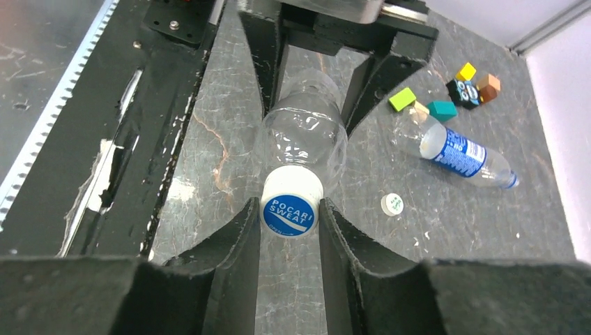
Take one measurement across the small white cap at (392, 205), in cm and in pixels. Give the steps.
True span ≈ 3.0 cm
Edges: (392, 193), (392, 216)
Span in the image = 216 − 193 = 23 px
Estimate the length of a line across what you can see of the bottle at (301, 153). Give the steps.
True span ≈ 5.5 cm
Edges: (254, 148), (345, 158)
Span in the image = √((345 − 254)² + (158 − 148)²) = 92 px
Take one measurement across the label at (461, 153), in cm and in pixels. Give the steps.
True span ≈ 5.0 cm
Edges: (453, 171), (468, 139)
Span in the image = √((468 − 453)² + (171 − 139)²) = 35 px
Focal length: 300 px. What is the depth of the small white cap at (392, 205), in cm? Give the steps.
Distance = focal length × true span / span in the image = 300 × 3.0 / 23 = 39.1 cm
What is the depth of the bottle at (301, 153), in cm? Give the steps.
Distance = focal length × true span / span in the image = 300 × 5.5 / 92 = 17.9 cm
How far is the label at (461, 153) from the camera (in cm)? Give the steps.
Distance = focal length × true span / span in the image = 300 × 5.0 / 35 = 42.9 cm
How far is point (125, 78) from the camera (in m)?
0.34
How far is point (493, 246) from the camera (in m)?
0.47
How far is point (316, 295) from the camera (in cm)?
33.9
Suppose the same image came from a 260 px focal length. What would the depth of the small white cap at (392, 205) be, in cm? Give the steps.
Distance = focal length × true span / span in the image = 260 × 3.0 / 23 = 33.9 cm
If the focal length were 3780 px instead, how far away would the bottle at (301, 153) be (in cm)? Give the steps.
Distance = focal length × true span / span in the image = 3780 × 5.5 / 92 = 226.0 cm
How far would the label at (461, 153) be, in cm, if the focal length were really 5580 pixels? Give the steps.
Distance = focal length × true span / span in the image = 5580 × 5.0 / 35 = 797.1 cm
